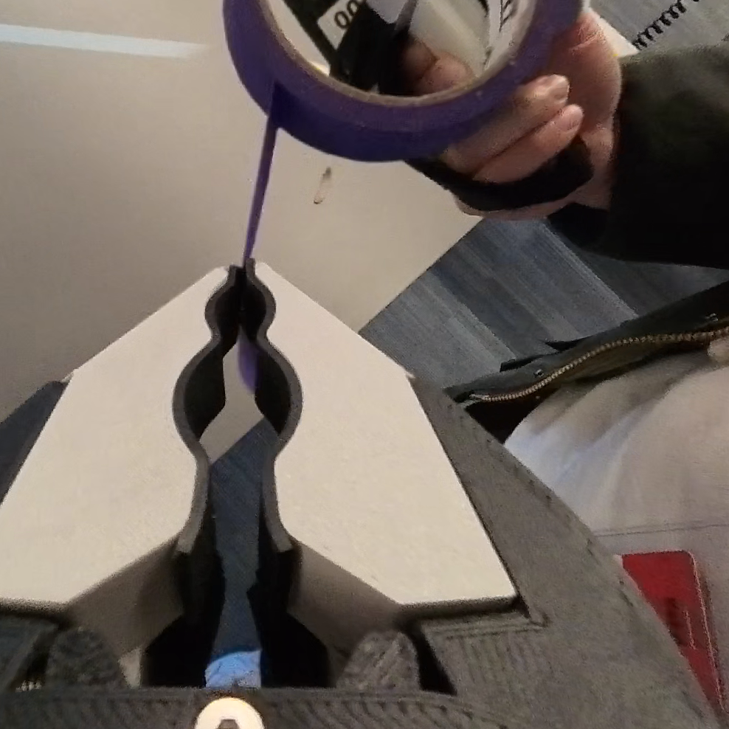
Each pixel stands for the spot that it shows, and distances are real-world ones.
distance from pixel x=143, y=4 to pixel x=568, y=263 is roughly 144.9 centimetres
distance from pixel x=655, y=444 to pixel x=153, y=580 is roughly 27.2 centimetres
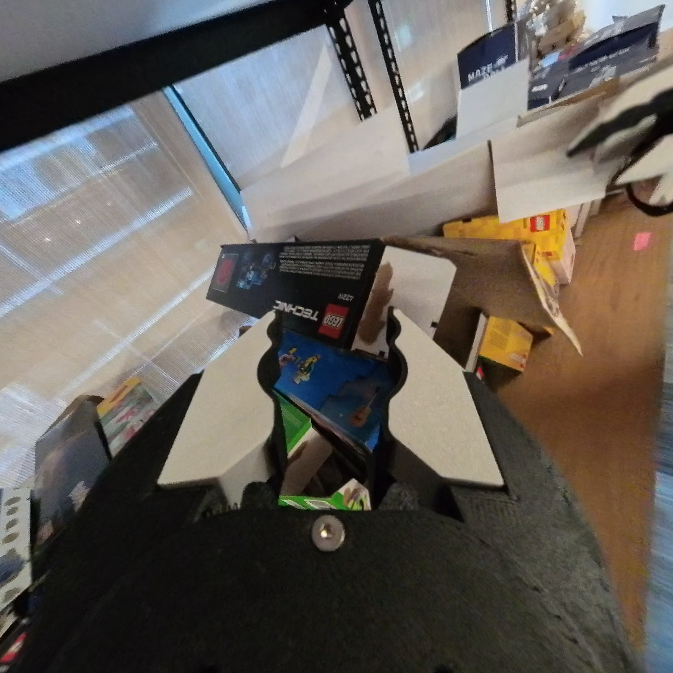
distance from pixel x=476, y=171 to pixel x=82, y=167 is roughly 54.8 centimetres
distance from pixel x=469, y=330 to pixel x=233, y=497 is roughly 25.5 centimetres
